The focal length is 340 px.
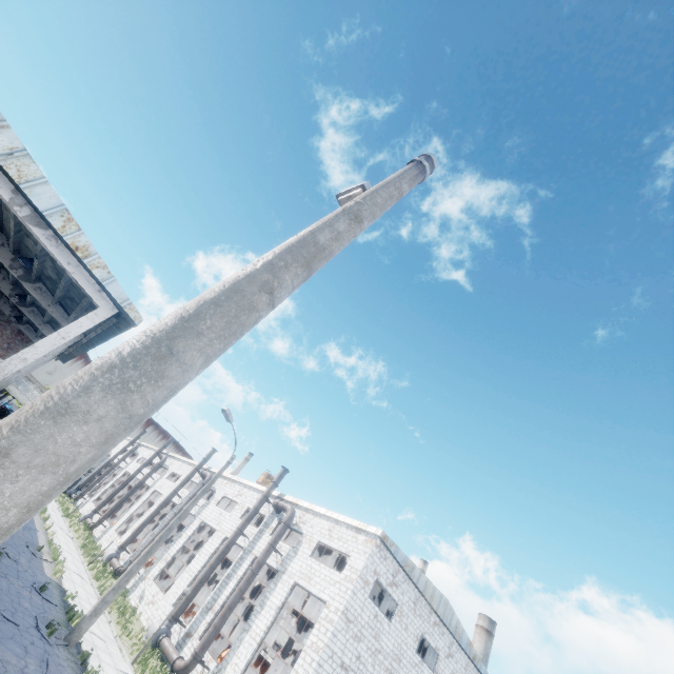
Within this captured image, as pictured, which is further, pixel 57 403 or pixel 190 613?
pixel 190 613

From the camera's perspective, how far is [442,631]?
23234 millimetres

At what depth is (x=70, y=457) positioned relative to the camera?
138cm

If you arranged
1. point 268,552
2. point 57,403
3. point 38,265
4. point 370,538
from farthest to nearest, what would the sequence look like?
point 268,552 → point 370,538 → point 38,265 → point 57,403

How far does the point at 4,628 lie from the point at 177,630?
14.4 metres

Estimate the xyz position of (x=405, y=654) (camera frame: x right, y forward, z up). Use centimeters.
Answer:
(417, 2038, -1920)

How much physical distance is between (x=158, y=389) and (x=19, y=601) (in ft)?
61.3

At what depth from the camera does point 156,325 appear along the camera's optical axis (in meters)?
1.78

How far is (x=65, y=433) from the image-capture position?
138 centimetres

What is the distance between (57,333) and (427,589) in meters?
25.0

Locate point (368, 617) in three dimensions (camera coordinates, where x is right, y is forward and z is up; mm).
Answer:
(1714, 18594, -15485)

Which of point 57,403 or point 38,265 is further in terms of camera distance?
point 38,265

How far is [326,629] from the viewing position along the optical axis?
17.0 meters

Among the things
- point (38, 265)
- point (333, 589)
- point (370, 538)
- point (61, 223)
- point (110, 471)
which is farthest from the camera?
point (110, 471)

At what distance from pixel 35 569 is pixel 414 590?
21.1m

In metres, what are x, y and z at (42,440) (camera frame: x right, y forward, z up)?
(-1.16, 1.33, -0.41)

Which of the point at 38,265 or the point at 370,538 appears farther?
the point at 370,538

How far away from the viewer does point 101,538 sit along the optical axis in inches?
1425

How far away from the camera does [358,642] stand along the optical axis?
58.8ft

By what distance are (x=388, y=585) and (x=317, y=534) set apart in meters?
5.14

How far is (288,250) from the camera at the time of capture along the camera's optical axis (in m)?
2.38

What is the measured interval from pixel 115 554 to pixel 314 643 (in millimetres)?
23475

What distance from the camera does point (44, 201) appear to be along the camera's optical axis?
982 cm
